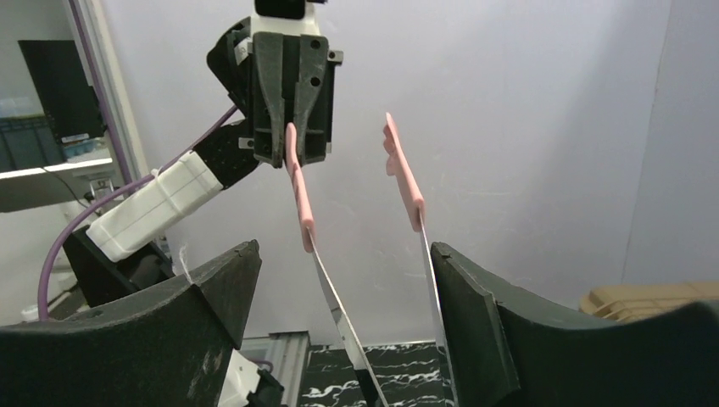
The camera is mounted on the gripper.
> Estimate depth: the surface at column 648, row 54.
The picture puts the surface at column 648, row 54 at a depth of 68.5 cm.
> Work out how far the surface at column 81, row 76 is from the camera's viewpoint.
The camera sees the surface at column 81, row 76 at a depth of 73.5 cm.
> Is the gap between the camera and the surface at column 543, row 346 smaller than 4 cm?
nope
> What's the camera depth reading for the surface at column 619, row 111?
Looking through the camera, the surface at column 619, row 111 is about 71.7 cm away.
